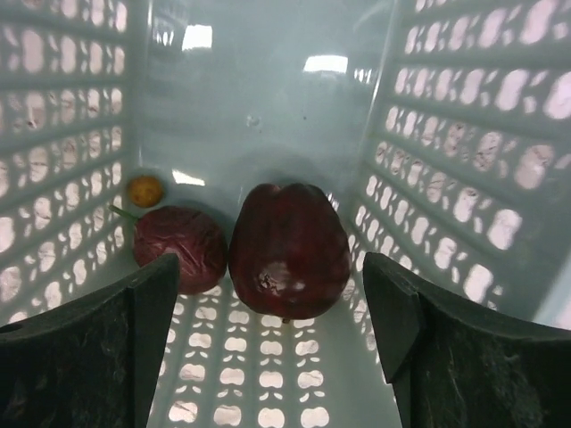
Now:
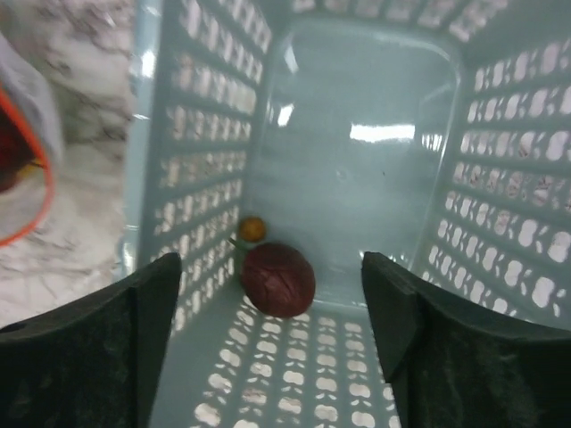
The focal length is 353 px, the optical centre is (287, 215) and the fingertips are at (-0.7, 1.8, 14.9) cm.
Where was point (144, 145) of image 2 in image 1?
out of view
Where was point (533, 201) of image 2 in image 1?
[474, 162]
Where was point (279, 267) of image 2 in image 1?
[177, 234]
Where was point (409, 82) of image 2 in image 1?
out of view
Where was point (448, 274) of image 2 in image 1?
[374, 241]
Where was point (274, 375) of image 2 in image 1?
[169, 373]
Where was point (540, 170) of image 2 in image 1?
[486, 122]
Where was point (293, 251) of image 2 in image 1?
[196, 214]
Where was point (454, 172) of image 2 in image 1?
[387, 118]
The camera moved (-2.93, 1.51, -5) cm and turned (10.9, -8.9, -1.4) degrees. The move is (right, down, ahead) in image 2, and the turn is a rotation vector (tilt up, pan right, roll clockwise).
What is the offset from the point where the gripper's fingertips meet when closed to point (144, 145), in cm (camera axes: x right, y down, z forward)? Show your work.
Match in image 1: out of view, so can't triangulate
Depth by eye ≈ 14.2 cm
Right of the camera = (x - centre x) * depth / focal length = (144 - 287) * 14.2 / 353 = -5.8 cm
Down from the camera = (y - centre y) * depth / focal length = (145 - 215) * 14.2 / 353 = -2.8 cm
Offset = (right, down, depth) - fingertips = (-5.8, -2.8, 14.2) - (-0.7, 1.8, 14.9) = (-5.1, -4.6, -0.7) cm
Is that point where the fingertips would close? no
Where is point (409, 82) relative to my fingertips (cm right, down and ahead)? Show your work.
Match in image 1: out of view, so can't triangulate
Depth by eye ≈ 27.4 cm
Right of the camera ≈ 9.6 cm
Down from the camera ≈ -10.5 cm
Offset = (right, down, depth) - fingertips = (9.6, -10.5, 27.4) - (-0.7, 1.8, 14.9) = (10.3, -12.3, 12.5) cm
Is that point where the fingertips would close? no
